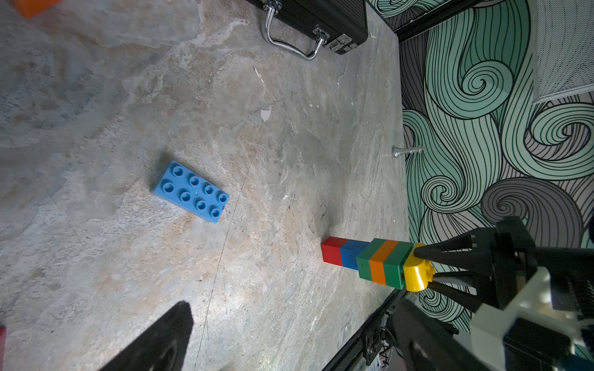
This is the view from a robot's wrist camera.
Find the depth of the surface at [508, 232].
Roughly 21 cm
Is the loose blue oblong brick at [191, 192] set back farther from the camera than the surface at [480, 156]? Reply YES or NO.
NO
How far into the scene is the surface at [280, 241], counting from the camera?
Roughly 30 cm
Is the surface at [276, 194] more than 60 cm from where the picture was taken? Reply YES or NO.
NO
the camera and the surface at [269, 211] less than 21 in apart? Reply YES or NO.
YES
